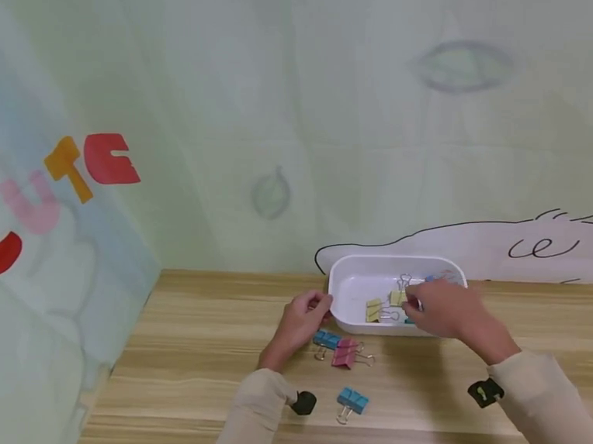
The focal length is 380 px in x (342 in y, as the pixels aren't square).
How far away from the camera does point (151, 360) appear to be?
0.651 meters

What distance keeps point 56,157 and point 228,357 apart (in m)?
0.414

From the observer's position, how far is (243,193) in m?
0.614

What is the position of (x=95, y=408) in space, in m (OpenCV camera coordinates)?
(-0.302, 0.315, 0.599)

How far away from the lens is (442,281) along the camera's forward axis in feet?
1.688

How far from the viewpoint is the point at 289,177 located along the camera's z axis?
0.586 metres

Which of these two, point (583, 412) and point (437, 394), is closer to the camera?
point (583, 412)

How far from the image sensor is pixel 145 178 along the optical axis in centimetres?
61.8

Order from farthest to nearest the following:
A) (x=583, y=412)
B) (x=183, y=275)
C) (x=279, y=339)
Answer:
(x=183, y=275) → (x=279, y=339) → (x=583, y=412)

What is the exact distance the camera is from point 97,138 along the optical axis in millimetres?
569

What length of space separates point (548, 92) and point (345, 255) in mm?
420

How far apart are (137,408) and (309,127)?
531 millimetres

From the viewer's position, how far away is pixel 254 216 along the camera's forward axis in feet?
2.146

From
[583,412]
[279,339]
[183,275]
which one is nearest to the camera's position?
[583,412]

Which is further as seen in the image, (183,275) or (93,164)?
(183,275)

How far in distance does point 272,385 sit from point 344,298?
25.0cm

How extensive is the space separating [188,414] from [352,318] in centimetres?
31.2

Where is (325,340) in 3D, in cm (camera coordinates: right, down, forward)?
(5.0, 22.5, 63.9)

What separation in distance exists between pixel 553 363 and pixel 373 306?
31.7cm

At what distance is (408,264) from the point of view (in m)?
0.696

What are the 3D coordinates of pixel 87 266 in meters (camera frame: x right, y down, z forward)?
(-0.302, 0.073, 0.581)

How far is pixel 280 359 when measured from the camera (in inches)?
21.13

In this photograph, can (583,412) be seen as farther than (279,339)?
No
